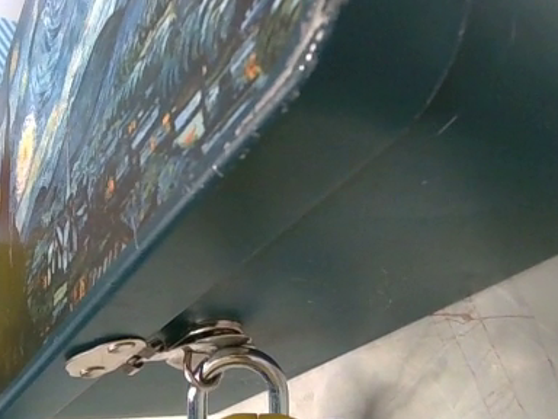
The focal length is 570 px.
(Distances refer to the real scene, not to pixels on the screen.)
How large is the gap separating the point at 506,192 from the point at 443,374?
0.183 ft

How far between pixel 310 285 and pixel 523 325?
4.2cm

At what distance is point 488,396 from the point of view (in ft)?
0.367

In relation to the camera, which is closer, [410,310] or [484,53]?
[484,53]

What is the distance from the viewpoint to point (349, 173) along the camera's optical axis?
0.206 ft

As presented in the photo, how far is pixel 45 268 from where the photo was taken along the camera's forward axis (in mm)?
111

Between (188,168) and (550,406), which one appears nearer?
(188,168)

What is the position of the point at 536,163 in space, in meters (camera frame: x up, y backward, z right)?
(0.006, -0.074, 0.033)

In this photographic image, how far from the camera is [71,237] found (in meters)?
0.100

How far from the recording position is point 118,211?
0.081 metres

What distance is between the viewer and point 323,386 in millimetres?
151

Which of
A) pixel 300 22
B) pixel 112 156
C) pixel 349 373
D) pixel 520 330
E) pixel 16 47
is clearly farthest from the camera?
pixel 16 47

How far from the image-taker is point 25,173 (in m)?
0.144

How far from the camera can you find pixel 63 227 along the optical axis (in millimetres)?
105

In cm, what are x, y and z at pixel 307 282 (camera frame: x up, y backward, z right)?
(-1.3, -9.8, 0.5)

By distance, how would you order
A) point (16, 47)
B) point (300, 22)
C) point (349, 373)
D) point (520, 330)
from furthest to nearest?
point (16, 47) > point (349, 373) > point (520, 330) > point (300, 22)

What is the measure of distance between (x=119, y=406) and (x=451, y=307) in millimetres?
92

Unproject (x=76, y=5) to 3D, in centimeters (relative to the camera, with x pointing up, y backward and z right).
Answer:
(4.5, -12.5, -4.5)

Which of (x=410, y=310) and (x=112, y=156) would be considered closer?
(x=112, y=156)

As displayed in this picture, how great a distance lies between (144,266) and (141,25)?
0.123ft

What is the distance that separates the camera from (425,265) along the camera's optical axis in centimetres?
9.9

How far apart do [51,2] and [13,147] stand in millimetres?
45

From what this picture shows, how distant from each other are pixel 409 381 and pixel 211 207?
0.083 m
